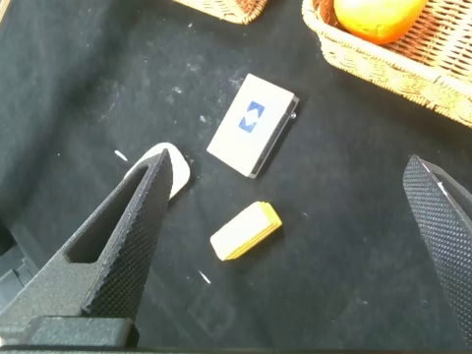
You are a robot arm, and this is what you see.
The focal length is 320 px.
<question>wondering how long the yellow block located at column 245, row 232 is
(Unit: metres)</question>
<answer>0.072 m</answer>
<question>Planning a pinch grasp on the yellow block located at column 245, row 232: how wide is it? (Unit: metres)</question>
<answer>0.034 m</answer>
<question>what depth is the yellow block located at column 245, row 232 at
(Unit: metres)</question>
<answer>0.311 m</answer>
